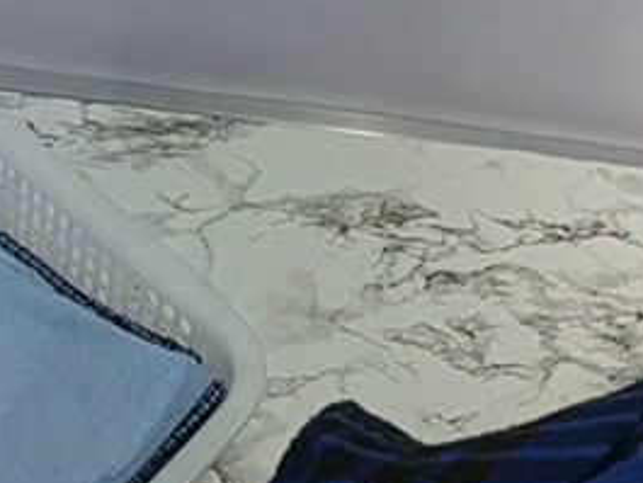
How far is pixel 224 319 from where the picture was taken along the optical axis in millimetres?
360

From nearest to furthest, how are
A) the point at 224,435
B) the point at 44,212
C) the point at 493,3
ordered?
the point at 224,435, the point at 44,212, the point at 493,3

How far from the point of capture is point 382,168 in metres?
0.562

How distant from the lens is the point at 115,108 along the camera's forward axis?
558mm

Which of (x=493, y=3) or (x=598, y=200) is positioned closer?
(x=493, y=3)

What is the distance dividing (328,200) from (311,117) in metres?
0.073

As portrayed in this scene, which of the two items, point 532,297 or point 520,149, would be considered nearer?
point 532,297

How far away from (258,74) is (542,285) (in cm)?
24.7

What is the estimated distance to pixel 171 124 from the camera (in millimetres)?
556

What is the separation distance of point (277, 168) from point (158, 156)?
80 mm

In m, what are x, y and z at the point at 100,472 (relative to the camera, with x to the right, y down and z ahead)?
(-0.086, 0.092, 0.307)

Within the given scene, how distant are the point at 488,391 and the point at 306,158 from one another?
7.89 inches

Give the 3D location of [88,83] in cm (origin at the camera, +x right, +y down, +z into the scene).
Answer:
(-17.0, -11.2, 57.0)

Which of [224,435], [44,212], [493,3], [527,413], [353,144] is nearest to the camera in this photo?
[224,435]

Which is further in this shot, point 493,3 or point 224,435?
point 493,3

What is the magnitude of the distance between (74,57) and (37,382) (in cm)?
29.6

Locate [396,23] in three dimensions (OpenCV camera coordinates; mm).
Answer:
(50, -146, 533)

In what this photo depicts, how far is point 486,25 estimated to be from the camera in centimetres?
53.1

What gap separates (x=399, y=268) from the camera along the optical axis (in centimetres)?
51.6

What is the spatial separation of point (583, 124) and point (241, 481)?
0.372 m

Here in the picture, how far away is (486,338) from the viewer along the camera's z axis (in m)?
0.494

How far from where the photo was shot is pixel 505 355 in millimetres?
489

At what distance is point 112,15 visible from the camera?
53.9cm
